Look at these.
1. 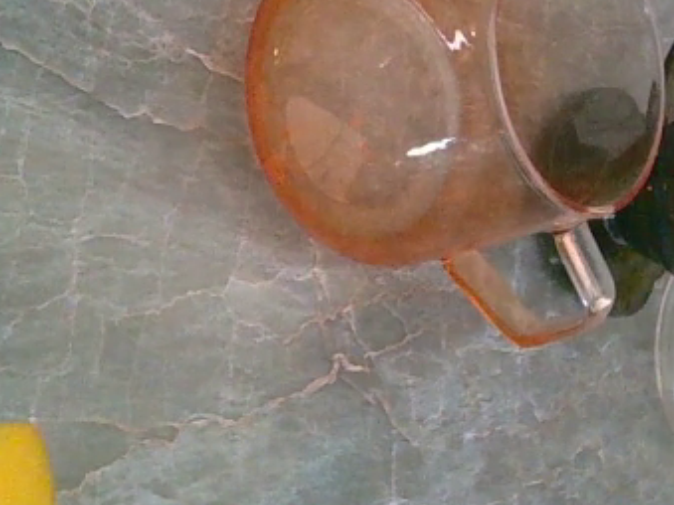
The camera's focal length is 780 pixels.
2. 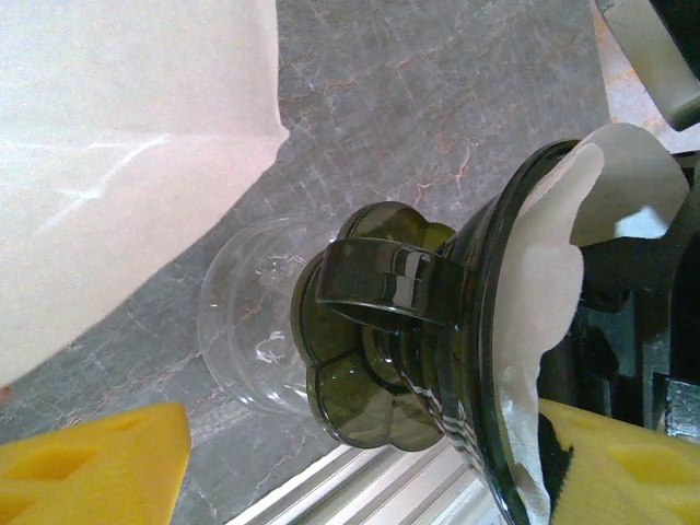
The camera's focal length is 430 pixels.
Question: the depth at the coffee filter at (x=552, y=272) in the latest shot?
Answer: Approximately 8.2 cm.

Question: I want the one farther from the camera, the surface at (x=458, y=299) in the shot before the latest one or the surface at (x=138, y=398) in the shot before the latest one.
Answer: The surface at (x=458, y=299) in the shot before the latest one, I'd say.

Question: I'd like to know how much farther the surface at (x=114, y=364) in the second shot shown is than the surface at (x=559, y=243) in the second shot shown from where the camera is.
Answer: Approximately 11.2 cm.

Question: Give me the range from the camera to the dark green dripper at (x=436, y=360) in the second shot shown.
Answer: Its depth is about 10.0 cm.

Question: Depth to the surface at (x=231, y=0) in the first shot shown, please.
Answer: Approximately 22.2 cm.

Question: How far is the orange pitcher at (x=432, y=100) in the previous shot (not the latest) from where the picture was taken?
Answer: Depth: 22.0 cm.

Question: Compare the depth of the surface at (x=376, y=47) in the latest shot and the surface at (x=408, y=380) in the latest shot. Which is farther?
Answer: The farther one is the surface at (x=376, y=47) in the latest shot.

